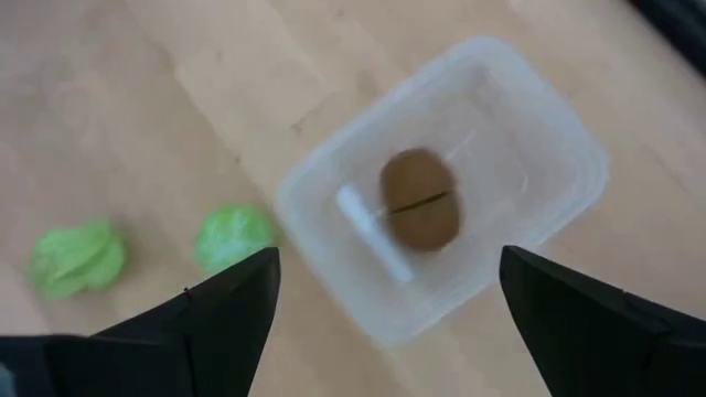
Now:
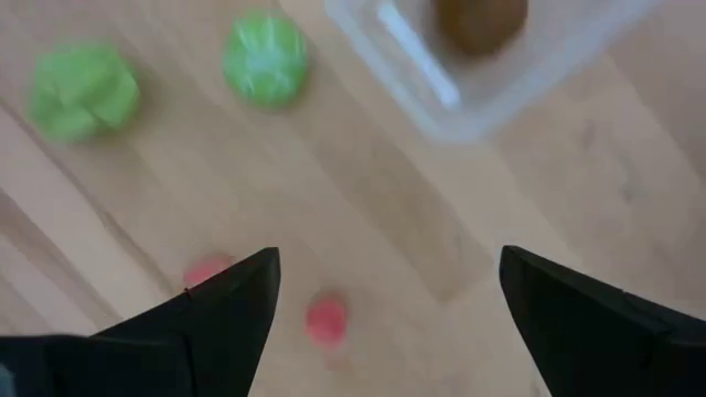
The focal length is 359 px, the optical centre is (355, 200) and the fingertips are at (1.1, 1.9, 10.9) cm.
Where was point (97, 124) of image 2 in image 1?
[83, 287]
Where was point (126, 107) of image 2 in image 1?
[109, 273]
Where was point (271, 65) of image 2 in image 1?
[233, 254]
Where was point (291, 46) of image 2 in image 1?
[257, 236]
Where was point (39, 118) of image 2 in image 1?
[35, 279]
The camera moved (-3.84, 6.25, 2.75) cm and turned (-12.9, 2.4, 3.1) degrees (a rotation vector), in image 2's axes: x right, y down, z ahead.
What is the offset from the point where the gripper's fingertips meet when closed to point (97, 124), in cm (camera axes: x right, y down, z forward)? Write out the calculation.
In image 1: (83, 287)
Lens distortion: small
Corrected for the turn = (83, 287) rotated by (12.9, -2.4, -3.1) degrees = (71, 221)
Shift in y = 221 - 124 = 97 px
Pixels from centre = 221 - 200 = 21 px
Depth = (focal length * move down - pixels from centre * move ahead) / shift = (359 * 6.25 - 21 * 2.75) / 97 = (2243.75 - 57.75) / 97 = 2186 / 97 = 22.5 cm
Right of the camera: about -16.4 cm
Down from the camera: about -4.9 cm
Offset = (right, down, depth) - fingertips = (-16.4, -4.9, 22.5) - (1.1, 1.9, 10.9) = (-17.5, -6.8, 11.6) cm
Between the fingers? no
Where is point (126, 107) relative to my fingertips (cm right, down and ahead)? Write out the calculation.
In image 1: (109, 273)
Lens distortion: small
Corrected for the turn = (109, 273) rotated by (12.9, -2.4, -3.1) degrees = (95, 206)
Shift in y = 206 - 107 = 99 px
Pixels from centre = 206 - 200 = 6 px
Depth = (focal length * move down - pixels from centre * move ahead) / shift = (359 * 6.25 - 6 * 2.75) / 99 = (2243.75 - 16.5) / 99 = 2227.25 / 99 = 22.5 cm
Right of the camera: about -14.6 cm
Down from the camera: about -5.9 cm
Offset = (right, down, depth) - fingertips = (-14.6, -5.9, 22.5) - (1.1, 1.9, 10.9) = (-15.7, -7.8, 11.6) cm
Between the fingers? no
